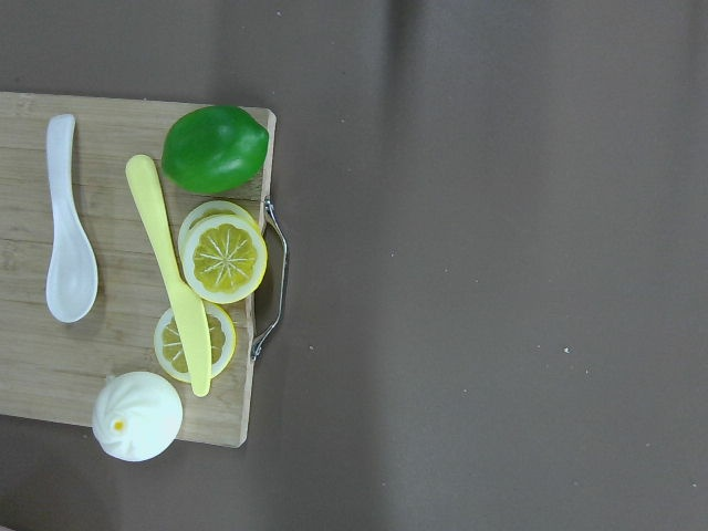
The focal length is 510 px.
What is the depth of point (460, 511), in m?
0.360
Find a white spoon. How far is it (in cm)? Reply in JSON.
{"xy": [72, 277], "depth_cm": 35.6}
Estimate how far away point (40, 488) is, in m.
0.391
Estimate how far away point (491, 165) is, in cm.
35.5
